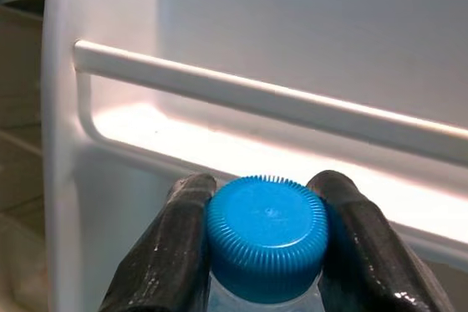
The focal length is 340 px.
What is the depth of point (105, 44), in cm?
19.0
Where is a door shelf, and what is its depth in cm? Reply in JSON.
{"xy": [302, 107], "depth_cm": 15.2}
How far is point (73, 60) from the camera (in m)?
0.181
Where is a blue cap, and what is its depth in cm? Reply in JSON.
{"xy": [266, 235], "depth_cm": 7.2}
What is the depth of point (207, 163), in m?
0.180
